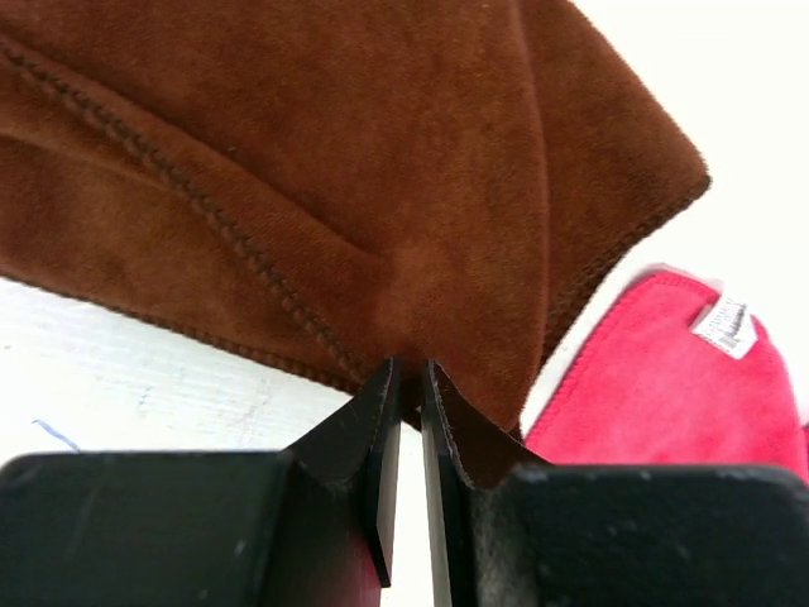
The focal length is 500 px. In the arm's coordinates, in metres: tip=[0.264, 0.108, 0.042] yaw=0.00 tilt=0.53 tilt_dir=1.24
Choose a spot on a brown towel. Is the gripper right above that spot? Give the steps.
Brown towel: pixel (319, 189)
Spot straight below the gripper: (400, 345)
Error right in the image: about -0.023 m
Error up in the image: about 0.051 m
Image right, in the arm's axes = (cos(yaw), sin(yaw)) = (cos(0.00), sin(0.00)) = (1.000, 0.000)
Image up, in the arm's axes = (-sin(yaw), cos(yaw)) = (0.000, 1.000)
Move = error right * image right + error up * image up = -0.023 * (1.000, 0.000) + 0.051 * (0.000, 1.000) = (-0.023, 0.051) m
Goal = tip + move = (0.264, 0.108) + (-0.023, 0.051) = (0.241, 0.159) m
Length of the move = sqrt((-0.023)^2 + 0.051^2) = 0.056 m
Lined up (within 0.02 m)? 0.056 >= 0.02, so no
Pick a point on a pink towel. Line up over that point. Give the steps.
Pink towel: pixel (650, 395)
Spot straight below the gripper: (400, 345)
Error right in the image: about 0.114 m
Error up in the image: about -0.043 m
Image right, in the arm's axes = (cos(yaw), sin(yaw)) = (cos(0.00), sin(0.00)) = (1.000, 0.000)
Image up, in the arm's axes = (-sin(yaw), cos(yaw)) = (0.000, 1.000)
Move = error right * image right + error up * image up = 0.114 * (1.000, 0.000) + (-0.043) * (0.000, 1.000) = (0.114, -0.043) m
Goal = tip + move = (0.264, 0.108) + (0.114, -0.043) = (0.378, 0.065) m
Length of the move = sqrt(0.114^2 + (-0.043)^2) = 0.122 m
Lined up before moving (within 0.02 m)? 0.122 >= 0.02, so no
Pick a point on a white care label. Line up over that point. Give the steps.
White care label: pixel (726, 325)
Spot straight below the gripper: (400, 345)
Error right in the image: about 0.134 m
Error up in the image: about -0.007 m, ignoring height (the point only appears above the landing spot because of the viewpoint)
Image right, in the arm's axes = (cos(yaw), sin(yaw)) = (cos(0.00), sin(0.00)) = (1.000, 0.000)
Image up, in the arm's axes = (-sin(yaw), cos(yaw)) = (0.000, 1.000)
Move = error right * image right + error up * image up = 0.134 * (1.000, 0.000) + (-0.007) * (0.000, 1.000) = (0.134, -0.007) m
Goal = tip + move = (0.264, 0.108) + (0.134, -0.007) = (0.398, 0.101) m
Length of the move = sqrt(0.134^2 + (-0.007)^2) = 0.134 m
Lined up before moving (within 0.02 m)? 0.134 >= 0.02, so no
